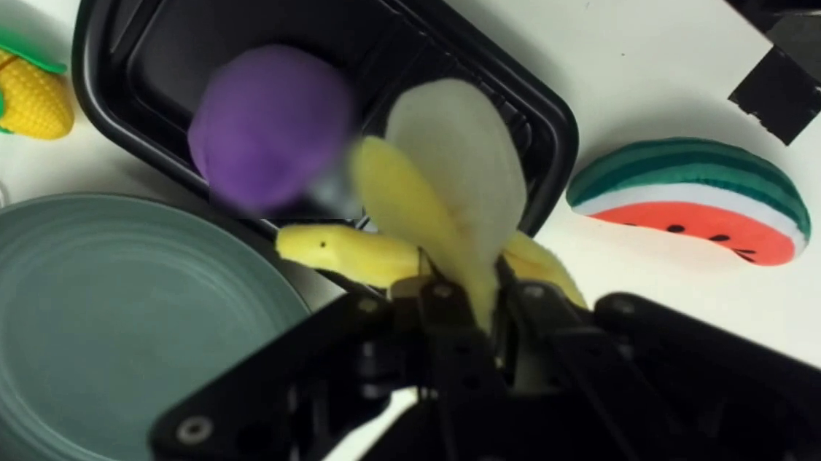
Input: After mirroring the image top-to-bottom, is the grey plate at (93, 301) on the right or left side?
Output: left
Input: Reading the photo left to right like a line of English text, do you come to the grey plate at (93, 301) before or after the photo's centre?
Output: before
Input: Which way, right or left, should the purple plush toy at (271, 128) be pushed, as seen from the camera, to bring it to the middle of the picture?
Output: right
